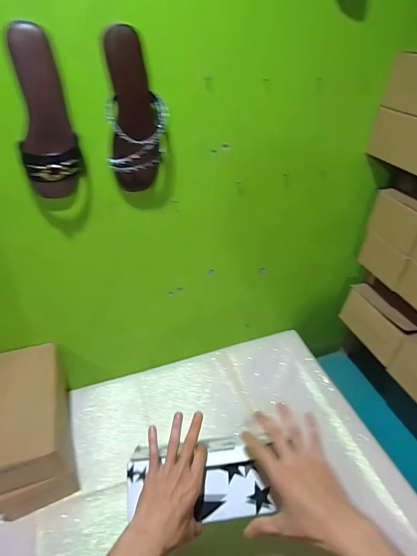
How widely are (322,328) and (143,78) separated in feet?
2.976

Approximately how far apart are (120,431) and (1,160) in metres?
0.666

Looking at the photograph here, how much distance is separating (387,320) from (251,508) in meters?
0.565

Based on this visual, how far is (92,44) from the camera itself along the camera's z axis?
495mm

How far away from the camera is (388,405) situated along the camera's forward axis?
1066 millimetres

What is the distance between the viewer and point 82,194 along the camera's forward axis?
634 millimetres

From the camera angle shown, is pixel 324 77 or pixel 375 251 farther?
pixel 375 251

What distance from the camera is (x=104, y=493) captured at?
2.458 ft

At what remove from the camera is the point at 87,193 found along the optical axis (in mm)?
637

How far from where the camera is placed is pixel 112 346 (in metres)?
1.000

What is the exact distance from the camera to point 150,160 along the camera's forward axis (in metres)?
0.601

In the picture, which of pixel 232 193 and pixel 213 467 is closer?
pixel 213 467

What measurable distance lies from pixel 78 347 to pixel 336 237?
0.784 metres

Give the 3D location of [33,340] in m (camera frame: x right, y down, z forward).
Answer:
(-0.443, 0.158, 0.839)

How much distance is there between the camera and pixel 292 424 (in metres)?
0.466

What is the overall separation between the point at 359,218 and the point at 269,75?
45.1 centimetres

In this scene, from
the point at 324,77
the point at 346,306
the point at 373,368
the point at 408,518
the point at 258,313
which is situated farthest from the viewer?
the point at 373,368

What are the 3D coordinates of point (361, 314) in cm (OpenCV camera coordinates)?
(41.3, 9.9, 89.2)

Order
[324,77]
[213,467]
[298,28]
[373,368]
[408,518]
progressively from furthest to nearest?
[373,368], [408,518], [324,77], [298,28], [213,467]

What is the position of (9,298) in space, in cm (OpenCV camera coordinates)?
(-45.3, 4.6, 75.5)

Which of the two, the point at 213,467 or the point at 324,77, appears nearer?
the point at 213,467

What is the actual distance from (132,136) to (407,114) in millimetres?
526

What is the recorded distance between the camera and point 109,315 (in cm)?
98.0
